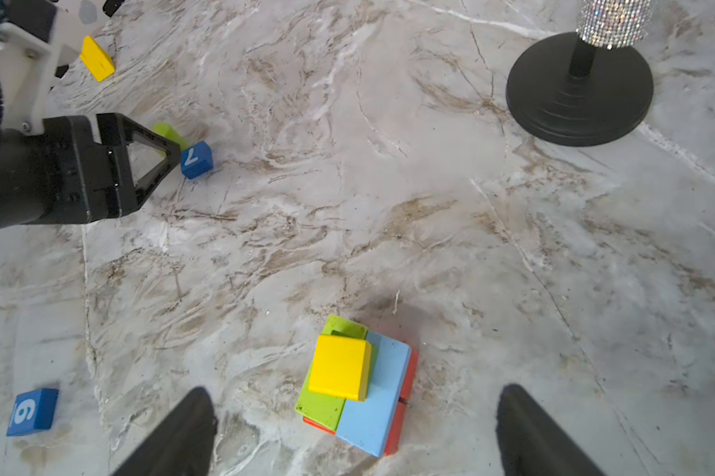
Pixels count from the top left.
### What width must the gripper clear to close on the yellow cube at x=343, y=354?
33 millimeters

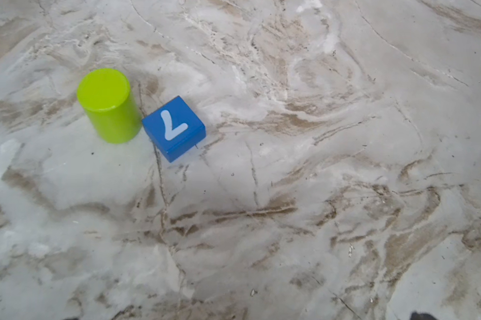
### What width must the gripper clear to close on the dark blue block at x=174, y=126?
31 millimeters

